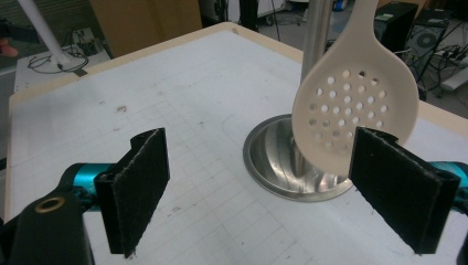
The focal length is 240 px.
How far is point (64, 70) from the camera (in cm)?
187.2
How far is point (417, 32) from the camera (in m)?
1.305
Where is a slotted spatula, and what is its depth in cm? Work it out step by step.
Pixel: (358, 91)
Endpoints: (316, 64), (411, 126)
Span in the image = sqrt((411 - 316)**2 + (126 - 64)**2) = 113 px
Physical span ~ 9.0 cm
Distance = focal length * physical span / span in the image = 240 * 9.0 / 113 = 19.1 cm
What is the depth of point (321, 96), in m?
0.188
